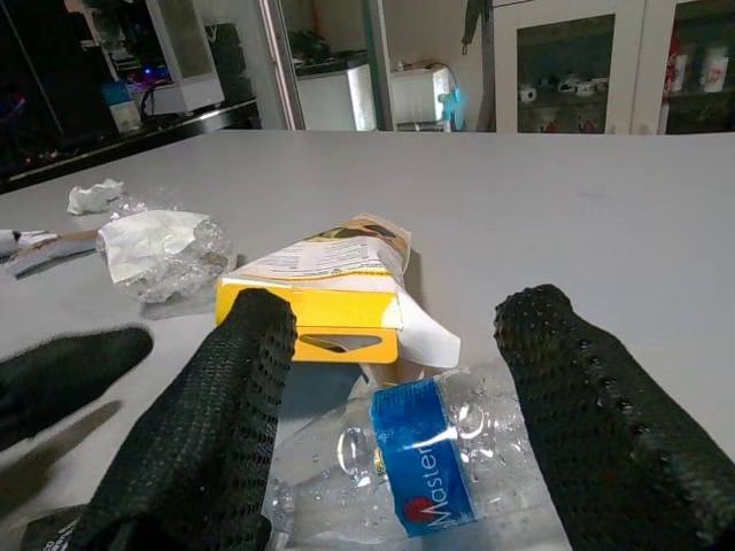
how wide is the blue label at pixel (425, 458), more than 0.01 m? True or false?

true

